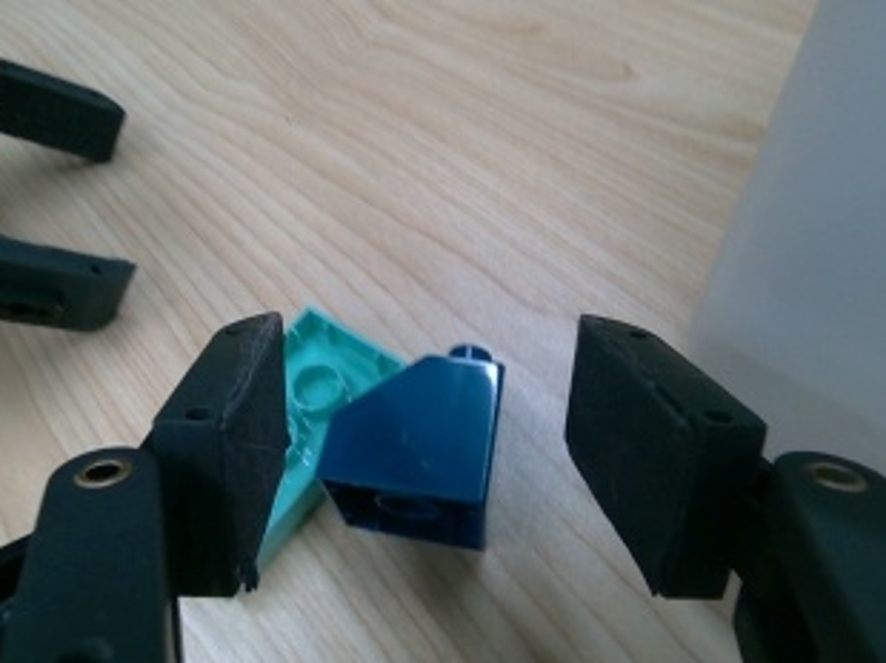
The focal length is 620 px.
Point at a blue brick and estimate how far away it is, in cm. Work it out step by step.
Pixel: (418, 452)
Edges: (398, 535), (418, 362)
Span in pixels = √((418 - 398)² + (535 - 362)²) = 174 px
True span ≈ 3.4 cm
Distance from the camera = focal length × true span / span in pixels = 620 × 3.4 / 174 = 12.1 cm
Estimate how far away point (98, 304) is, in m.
0.17
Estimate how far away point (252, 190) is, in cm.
20.7
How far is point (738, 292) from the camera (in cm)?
10.2
